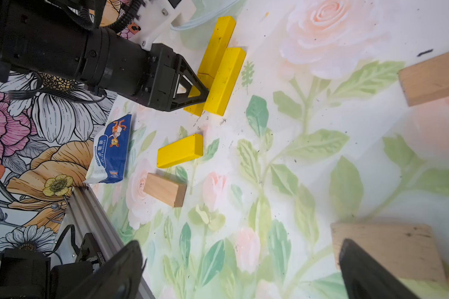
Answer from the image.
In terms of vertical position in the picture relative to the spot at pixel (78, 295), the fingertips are further up.
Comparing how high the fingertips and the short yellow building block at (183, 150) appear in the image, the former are lower.
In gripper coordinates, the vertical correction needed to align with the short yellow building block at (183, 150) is 6.8 cm down.
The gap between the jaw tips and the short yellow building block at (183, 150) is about 21.9 cm.
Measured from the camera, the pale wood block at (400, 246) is 13.2 cm away.
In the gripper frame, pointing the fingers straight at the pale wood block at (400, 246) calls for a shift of 10.4 cm right and 3.3 cm down.
